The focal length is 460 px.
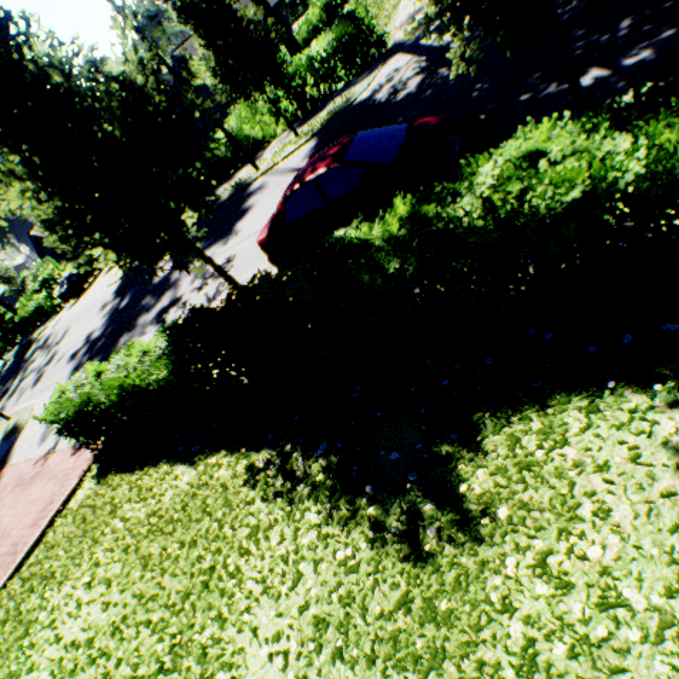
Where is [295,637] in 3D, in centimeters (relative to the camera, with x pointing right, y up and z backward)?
(-42, -280, -408)

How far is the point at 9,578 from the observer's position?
9.37 meters

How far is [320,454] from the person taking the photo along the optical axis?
5.91m

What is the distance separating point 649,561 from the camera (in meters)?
2.93

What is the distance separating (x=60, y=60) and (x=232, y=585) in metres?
9.04

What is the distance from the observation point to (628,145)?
12.1 ft

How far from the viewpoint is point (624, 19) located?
8513mm

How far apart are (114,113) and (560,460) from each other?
7.80m

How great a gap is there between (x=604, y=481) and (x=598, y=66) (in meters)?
7.70

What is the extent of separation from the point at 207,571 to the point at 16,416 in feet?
70.4

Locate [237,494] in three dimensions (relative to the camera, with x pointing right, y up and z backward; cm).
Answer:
(-147, -224, -637)

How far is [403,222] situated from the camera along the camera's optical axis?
17.3 ft

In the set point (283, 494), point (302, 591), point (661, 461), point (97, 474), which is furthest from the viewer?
point (97, 474)

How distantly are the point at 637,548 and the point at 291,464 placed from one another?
4056 millimetres

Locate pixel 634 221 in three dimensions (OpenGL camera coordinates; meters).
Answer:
(2.49, 0.98, -3.96)

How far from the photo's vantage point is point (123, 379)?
865 cm

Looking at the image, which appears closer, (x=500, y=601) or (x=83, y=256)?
(x=500, y=601)

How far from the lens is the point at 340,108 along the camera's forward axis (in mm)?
17521

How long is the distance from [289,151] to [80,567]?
1603cm

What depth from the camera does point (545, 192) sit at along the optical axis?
4.03 m

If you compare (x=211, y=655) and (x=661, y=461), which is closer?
(x=661, y=461)

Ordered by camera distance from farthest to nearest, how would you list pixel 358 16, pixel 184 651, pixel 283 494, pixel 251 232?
pixel 358 16
pixel 251 232
pixel 283 494
pixel 184 651
